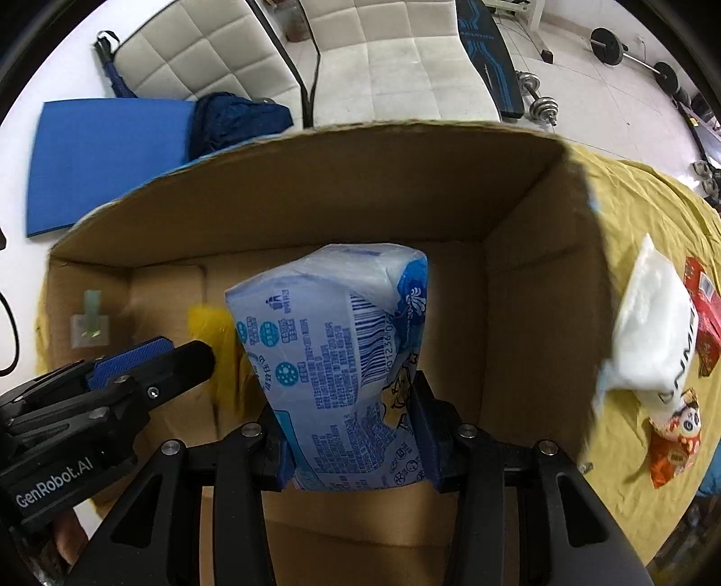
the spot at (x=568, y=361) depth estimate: 65 millimetres
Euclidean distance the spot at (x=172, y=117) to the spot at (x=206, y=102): 90 millimetres
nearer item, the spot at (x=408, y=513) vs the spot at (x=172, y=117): the spot at (x=408, y=513)
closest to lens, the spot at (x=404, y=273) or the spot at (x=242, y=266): the spot at (x=404, y=273)
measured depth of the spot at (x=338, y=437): 79 millimetres
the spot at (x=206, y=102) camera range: 454 millimetres
